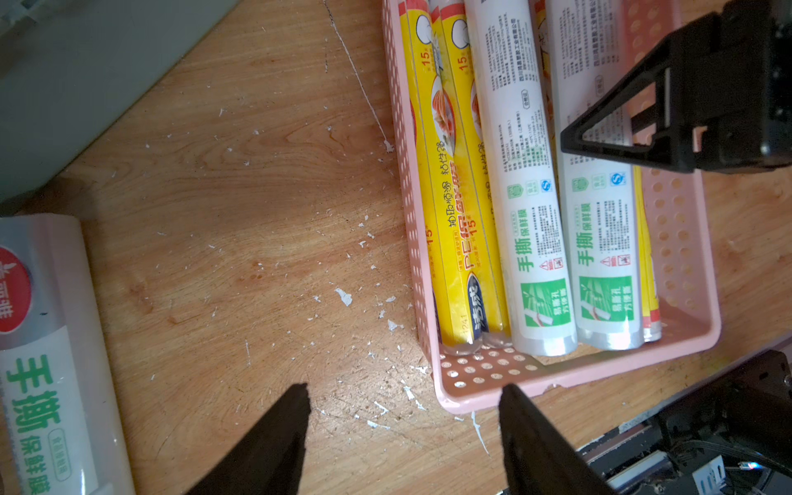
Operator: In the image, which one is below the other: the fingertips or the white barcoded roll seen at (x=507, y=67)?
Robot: The fingertips
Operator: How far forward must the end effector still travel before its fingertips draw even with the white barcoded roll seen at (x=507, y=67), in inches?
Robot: 7.0 inches
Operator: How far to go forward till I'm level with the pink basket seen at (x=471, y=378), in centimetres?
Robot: 8.3 centimetres
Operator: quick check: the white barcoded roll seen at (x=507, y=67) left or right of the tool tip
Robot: Right
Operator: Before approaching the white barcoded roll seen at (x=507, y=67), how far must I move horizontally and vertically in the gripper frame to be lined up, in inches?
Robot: Right: 3.2 inches, up: 4.0 inches
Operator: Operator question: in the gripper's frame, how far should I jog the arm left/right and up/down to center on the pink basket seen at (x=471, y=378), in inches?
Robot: Right: 2.2 inches, down: 3.8 inches
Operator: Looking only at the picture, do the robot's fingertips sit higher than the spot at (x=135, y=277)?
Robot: No
